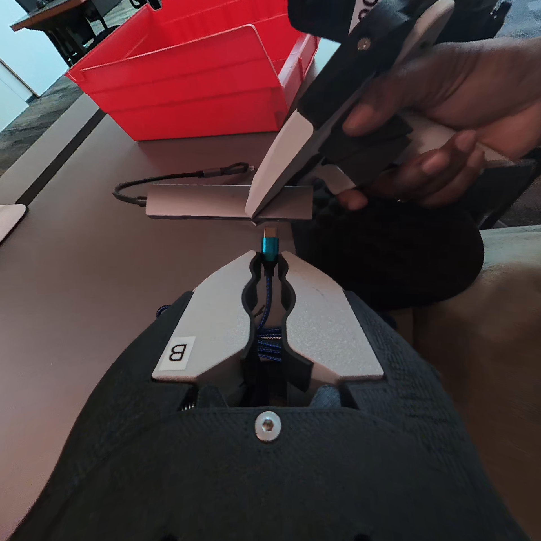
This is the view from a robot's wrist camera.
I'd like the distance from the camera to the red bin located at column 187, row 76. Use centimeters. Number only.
25.0
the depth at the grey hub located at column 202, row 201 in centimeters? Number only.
14.1
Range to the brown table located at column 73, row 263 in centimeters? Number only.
27.7
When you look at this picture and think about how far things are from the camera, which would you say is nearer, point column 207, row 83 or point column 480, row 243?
point column 480, row 243
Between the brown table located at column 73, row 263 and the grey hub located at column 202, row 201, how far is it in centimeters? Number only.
24.3
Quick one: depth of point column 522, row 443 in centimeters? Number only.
10.4
